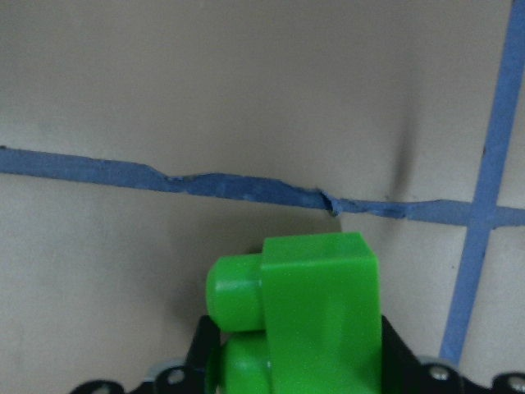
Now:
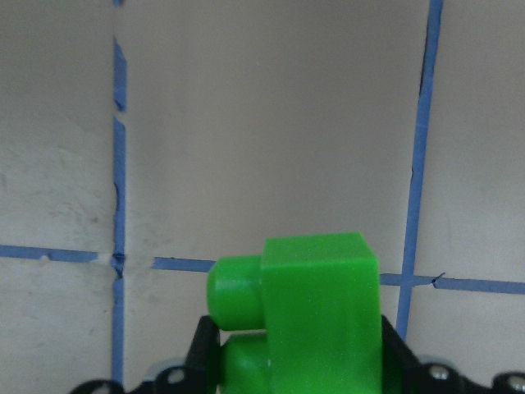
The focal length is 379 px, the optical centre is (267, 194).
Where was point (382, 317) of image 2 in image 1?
on the gripper
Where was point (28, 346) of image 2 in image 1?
out of view
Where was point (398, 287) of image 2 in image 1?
[463, 228]
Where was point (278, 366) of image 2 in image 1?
moved
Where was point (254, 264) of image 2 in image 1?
moved
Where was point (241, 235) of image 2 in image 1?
[149, 107]
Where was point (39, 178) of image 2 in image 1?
out of view
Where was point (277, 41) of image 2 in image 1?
out of view
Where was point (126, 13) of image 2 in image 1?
out of view
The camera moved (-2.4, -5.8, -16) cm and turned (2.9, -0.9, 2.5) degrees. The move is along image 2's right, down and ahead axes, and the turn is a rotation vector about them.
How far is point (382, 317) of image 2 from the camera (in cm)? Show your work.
Match in image 1: it moves with the camera, so can't triangulate
Estimated depth ≈ 14.9 cm
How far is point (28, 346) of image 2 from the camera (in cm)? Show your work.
Match in image 1: out of view, so can't triangulate
Estimated depth ≈ 32.2 cm
